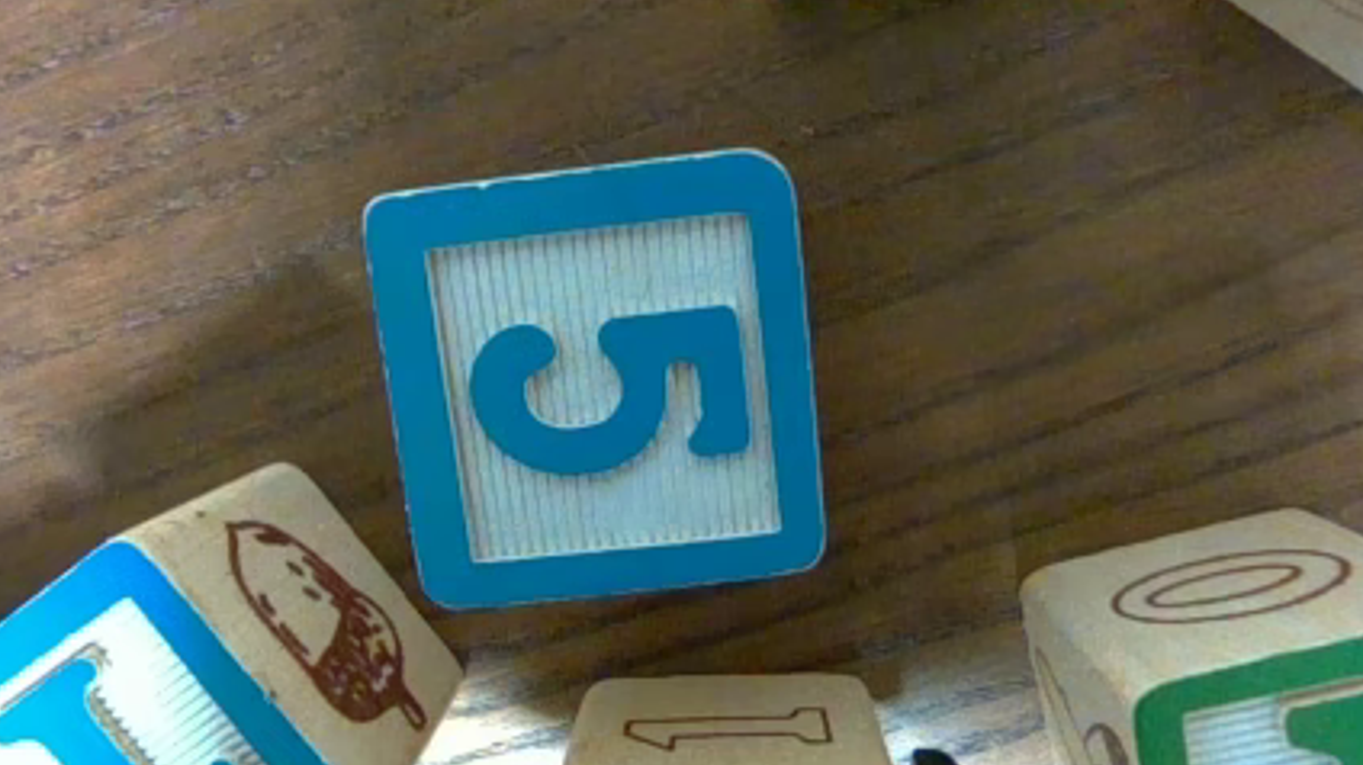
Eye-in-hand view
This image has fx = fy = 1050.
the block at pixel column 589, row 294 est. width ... 2.9 centimeters
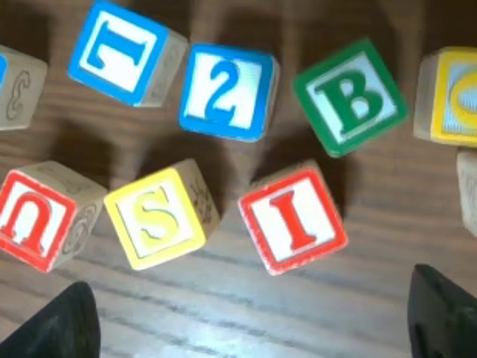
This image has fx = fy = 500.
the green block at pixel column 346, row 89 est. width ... 3.0 centimeters
